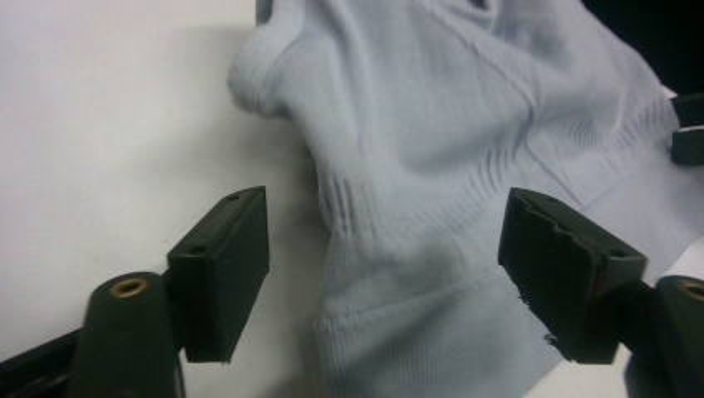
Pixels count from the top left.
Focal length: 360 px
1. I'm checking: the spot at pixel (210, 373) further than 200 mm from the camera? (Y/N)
N
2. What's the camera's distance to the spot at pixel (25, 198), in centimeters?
About 13.2 cm from the camera.
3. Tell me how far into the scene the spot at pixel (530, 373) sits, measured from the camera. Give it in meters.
0.144 m.
